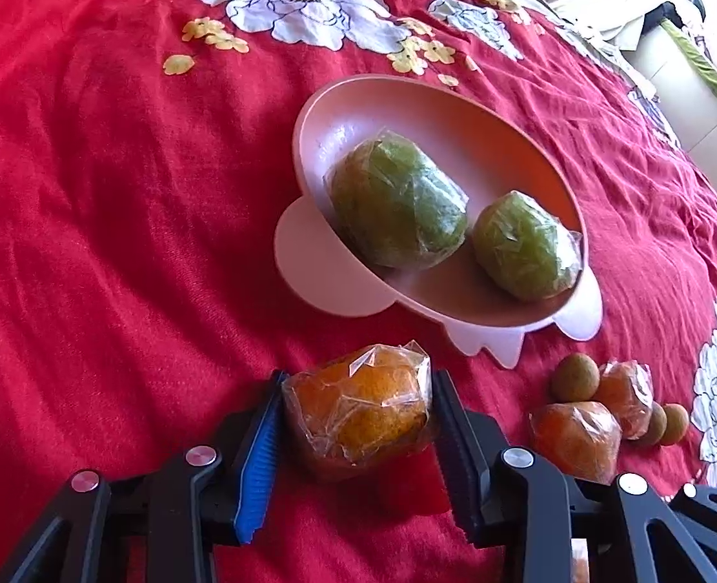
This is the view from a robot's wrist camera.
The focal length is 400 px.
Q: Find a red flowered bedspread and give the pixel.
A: x=34, y=197
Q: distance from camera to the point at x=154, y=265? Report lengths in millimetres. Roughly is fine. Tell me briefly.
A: Roughly 123 millimeters.
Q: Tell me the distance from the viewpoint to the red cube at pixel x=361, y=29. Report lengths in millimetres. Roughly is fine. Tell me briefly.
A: This photo doesn't show any red cube.
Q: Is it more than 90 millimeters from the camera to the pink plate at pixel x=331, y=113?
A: Yes
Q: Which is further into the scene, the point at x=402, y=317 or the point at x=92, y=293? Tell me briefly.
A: The farther one is the point at x=402, y=317.
